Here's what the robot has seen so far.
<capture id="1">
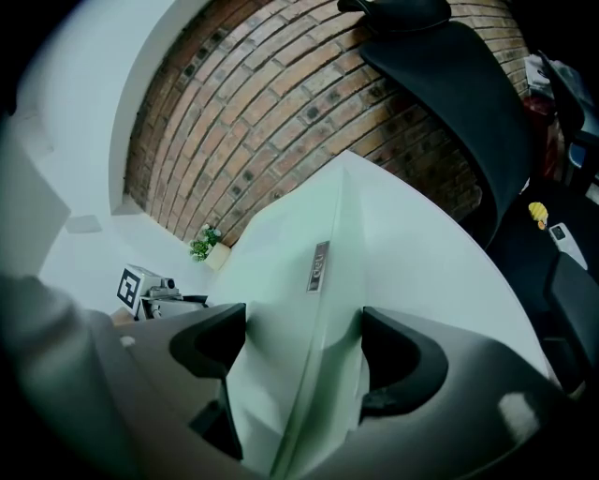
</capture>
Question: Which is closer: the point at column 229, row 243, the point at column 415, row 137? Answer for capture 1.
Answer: point at column 415, row 137

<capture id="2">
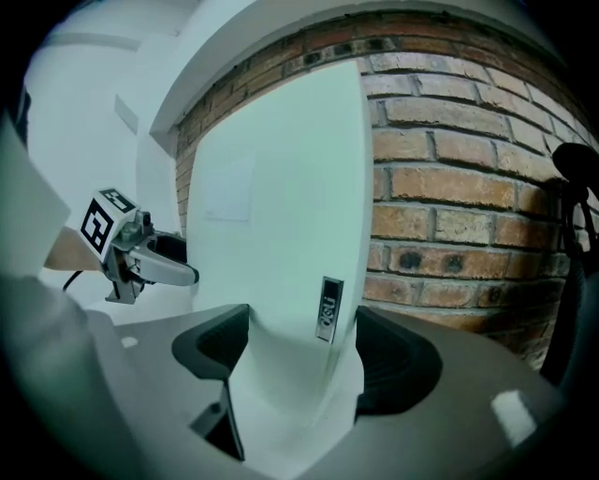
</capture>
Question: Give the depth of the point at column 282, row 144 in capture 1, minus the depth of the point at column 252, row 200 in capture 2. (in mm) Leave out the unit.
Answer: 298

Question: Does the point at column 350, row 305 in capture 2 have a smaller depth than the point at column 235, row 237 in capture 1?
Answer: yes

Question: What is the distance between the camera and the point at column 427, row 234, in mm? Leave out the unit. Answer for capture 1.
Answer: 107

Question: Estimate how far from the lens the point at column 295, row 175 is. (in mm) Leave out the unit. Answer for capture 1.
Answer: 454

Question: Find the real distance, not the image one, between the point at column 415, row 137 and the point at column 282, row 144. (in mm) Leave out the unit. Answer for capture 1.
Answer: 447

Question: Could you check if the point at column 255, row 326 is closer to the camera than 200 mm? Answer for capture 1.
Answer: yes

